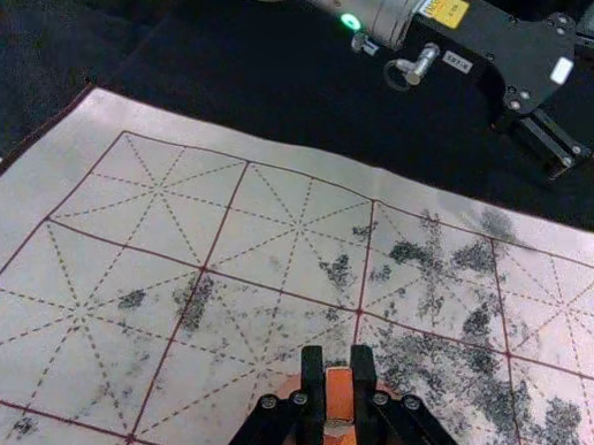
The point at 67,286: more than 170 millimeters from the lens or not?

Yes

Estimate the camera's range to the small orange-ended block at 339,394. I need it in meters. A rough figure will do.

Approximately 0.15 meters

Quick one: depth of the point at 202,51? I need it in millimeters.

Approximately 437 millimeters

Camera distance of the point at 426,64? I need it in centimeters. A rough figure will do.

Approximately 26 centimeters

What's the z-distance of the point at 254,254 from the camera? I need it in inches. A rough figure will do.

Approximately 11 inches

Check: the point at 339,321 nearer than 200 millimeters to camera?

No

